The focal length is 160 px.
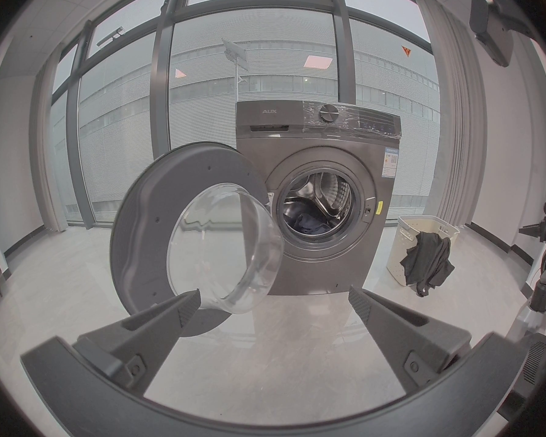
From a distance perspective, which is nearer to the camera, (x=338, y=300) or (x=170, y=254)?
(x=170, y=254)

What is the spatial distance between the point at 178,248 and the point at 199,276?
58mm

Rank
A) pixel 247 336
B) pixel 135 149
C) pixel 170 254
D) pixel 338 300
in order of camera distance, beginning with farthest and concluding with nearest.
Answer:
pixel 135 149, pixel 338 300, pixel 247 336, pixel 170 254

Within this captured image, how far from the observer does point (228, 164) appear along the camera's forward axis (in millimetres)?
314

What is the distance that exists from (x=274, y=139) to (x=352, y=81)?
1018mm

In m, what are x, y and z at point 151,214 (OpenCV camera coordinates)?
(-0.171, -0.004, 0.189)

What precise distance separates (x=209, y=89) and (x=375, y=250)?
1545mm

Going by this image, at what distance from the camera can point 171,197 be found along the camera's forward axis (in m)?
0.215

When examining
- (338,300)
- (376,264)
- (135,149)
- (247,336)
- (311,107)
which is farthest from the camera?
(135,149)

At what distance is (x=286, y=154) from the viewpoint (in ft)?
1.604

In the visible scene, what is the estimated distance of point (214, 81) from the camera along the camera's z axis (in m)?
0.943

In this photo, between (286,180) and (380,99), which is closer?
(286,180)

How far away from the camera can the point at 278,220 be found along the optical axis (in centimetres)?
59.2

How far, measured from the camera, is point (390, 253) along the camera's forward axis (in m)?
0.856

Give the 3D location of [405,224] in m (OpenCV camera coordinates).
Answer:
(0.723, 0.042, 0.714)

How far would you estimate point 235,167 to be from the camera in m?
0.334

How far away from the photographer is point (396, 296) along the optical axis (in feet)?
2.248

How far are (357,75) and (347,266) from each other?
1420 mm

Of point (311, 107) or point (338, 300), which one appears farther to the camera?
point (338, 300)

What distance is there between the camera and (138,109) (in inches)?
36.92

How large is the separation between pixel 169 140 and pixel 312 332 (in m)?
1.635

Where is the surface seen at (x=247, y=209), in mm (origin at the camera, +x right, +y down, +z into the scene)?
(-62, -21, 384)

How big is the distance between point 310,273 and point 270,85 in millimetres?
1300
